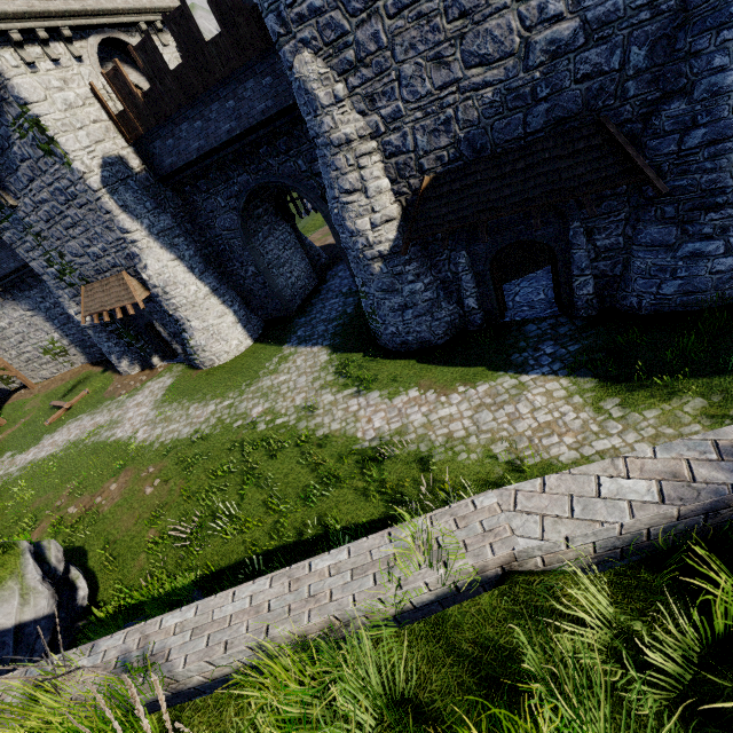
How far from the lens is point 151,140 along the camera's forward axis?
15.7 metres

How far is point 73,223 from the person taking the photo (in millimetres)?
16812

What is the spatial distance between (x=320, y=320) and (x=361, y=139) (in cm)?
970

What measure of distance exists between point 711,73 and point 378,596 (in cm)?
1072

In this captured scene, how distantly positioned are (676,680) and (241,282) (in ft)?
70.1

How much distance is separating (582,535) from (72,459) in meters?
22.1

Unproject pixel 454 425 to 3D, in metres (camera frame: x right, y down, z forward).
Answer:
(2.42, 1.63, 10.12)

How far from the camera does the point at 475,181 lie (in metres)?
9.73

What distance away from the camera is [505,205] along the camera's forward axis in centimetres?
947

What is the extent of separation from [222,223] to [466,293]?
12.8m

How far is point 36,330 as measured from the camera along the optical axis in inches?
1047

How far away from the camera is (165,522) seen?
1174 centimetres

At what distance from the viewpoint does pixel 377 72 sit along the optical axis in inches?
361

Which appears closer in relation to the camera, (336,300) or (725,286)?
(725,286)

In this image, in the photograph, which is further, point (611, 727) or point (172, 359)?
point (172, 359)

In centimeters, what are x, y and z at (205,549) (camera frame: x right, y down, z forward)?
(-450, 511, 1026)

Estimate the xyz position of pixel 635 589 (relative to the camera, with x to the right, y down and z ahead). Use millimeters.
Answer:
(1796, 1490, 2451)

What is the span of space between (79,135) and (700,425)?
72.0 feet

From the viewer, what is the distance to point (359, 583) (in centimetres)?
289

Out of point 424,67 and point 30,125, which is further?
point 30,125

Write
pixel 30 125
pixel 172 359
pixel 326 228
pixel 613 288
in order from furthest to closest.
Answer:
pixel 326 228, pixel 172 359, pixel 30 125, pixel 613 288

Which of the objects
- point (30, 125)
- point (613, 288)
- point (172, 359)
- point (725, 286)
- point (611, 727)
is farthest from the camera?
point (172, 359)

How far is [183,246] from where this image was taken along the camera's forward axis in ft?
57.5
